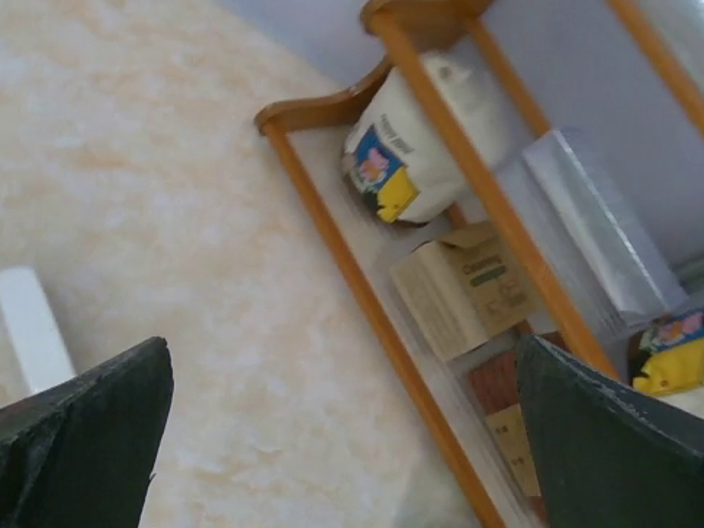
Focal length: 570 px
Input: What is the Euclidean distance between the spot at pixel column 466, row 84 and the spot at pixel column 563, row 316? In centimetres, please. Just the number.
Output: 22.2
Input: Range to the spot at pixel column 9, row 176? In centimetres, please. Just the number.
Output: 45.7
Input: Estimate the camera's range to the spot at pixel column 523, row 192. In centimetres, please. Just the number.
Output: 47.2
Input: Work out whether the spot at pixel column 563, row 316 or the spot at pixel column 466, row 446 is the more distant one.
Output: spot at pixel column 466, row 446
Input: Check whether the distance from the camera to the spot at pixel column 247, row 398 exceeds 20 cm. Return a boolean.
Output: True
